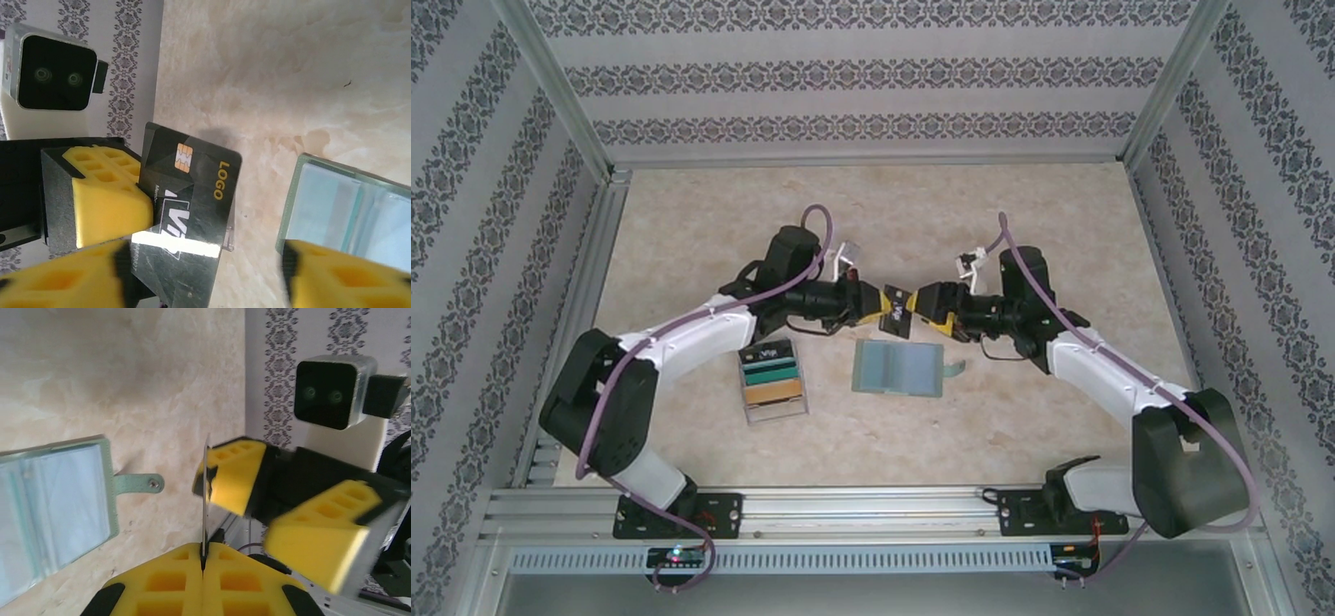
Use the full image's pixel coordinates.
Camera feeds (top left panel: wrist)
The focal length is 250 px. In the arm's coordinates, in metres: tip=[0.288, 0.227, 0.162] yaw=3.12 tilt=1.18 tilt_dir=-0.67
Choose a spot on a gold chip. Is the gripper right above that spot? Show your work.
Gold chip: pixel (184, 154)
Going straight down, the gripper lands at: (407, 226)
Offset right in the image ~ -0.015 m
Offset up in the image ~ 0.038 m
Image right, in the arm's axes = (cos(yaw), sin(yaw)) = (cos(3.12), sin(3.12)) = (-1.000, 0.022)
Image up, in the arm's axes = (-sin(yaw), cos(yaw)) = (-0.022, -1.000)
Move = offset right * image right + offset up * image up = -0.015 * (-1.000, 0.022) + 0.038 * (-0.022, -1.000) = (0.014, -0.038) m
Goal = tip + move = (0.288, 0.227) + (0.014, -0.038) = (0.302, 0.189) m
Length of the move = sqrt(0.014**2 + (-0.038)**2) = 0.040 m
Lined up (within 0.02 m)? 0.040 >= 0.02, so no
